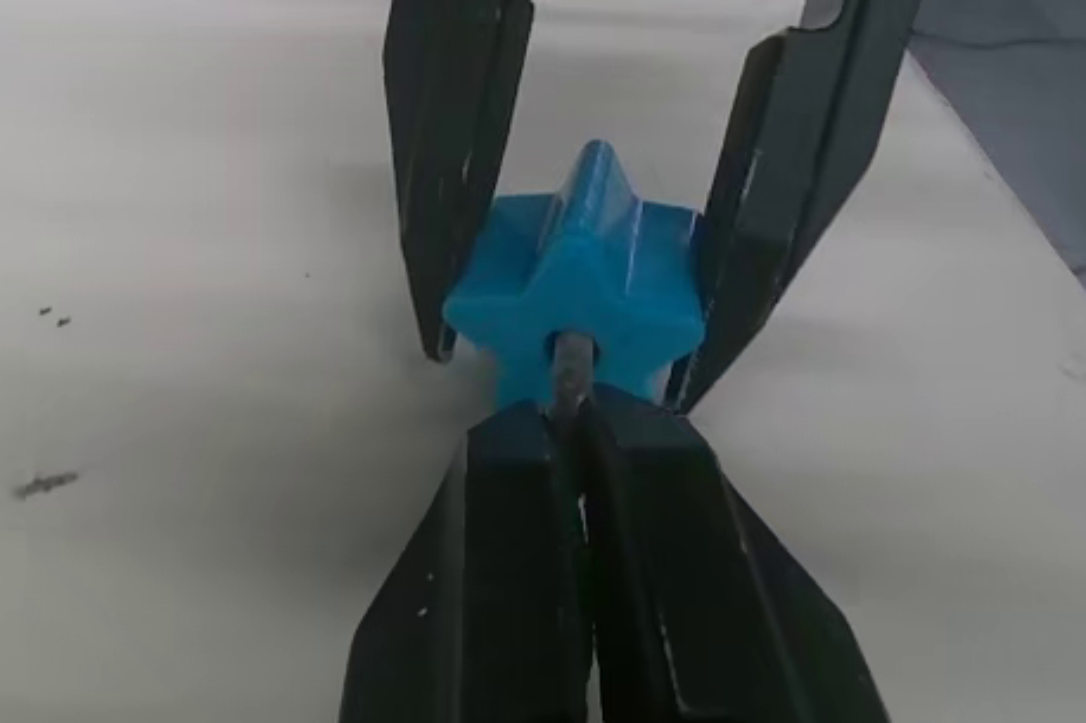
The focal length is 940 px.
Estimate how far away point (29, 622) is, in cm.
10.7
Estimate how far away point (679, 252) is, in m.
0.128
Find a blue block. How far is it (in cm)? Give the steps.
Pixel: (589, 259)
Endpoints: (464, 278), (691, 266)
Span in the image = √((691 - 464)² + (278 - 266)²) = 227 px
Actual span ≈ 3.0 cm
Depth = focal length × actual span / span in the image = 940 × 3.0 / 227 = 12.4 cm
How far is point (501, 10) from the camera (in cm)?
11.7
